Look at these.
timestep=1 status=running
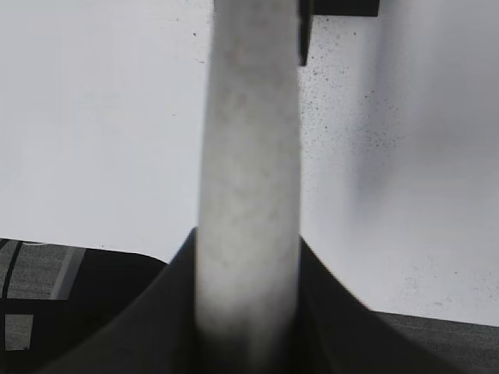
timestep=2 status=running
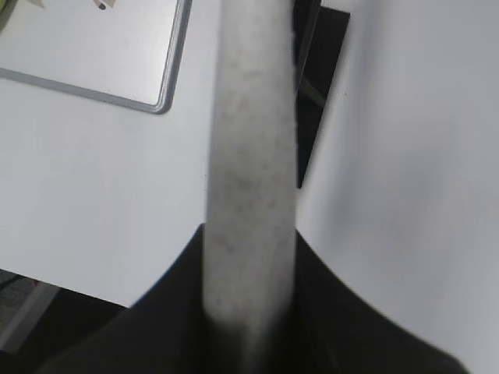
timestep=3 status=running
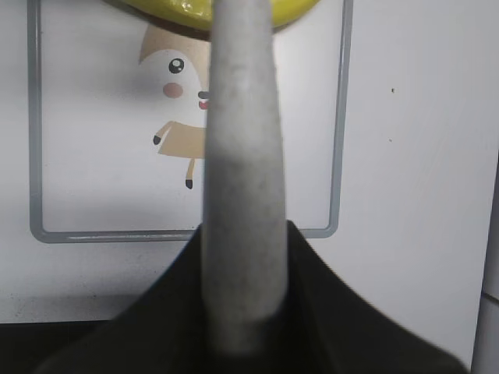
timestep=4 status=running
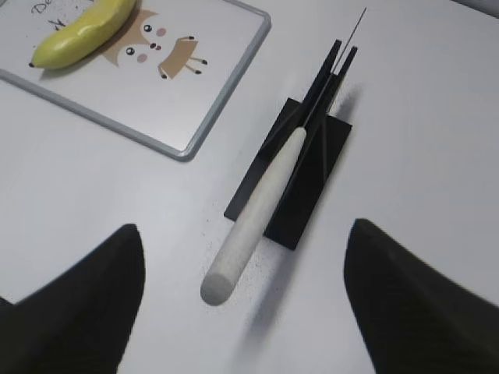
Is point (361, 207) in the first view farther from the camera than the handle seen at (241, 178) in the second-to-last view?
yes

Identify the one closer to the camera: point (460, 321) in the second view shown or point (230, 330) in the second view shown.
point (230, 330) in the second view shown

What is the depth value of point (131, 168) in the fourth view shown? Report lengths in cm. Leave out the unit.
39.8

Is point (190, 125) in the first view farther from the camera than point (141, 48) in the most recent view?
no

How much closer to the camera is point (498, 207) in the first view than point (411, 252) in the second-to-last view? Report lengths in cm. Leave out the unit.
8.5

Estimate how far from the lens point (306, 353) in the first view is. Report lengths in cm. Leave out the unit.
7.3

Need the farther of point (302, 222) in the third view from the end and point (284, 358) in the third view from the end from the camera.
point (302, 222) in the third view from the end

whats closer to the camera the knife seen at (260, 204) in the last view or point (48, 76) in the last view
knife seen at (260, 204) in the last view

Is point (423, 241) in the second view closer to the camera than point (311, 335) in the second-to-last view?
no

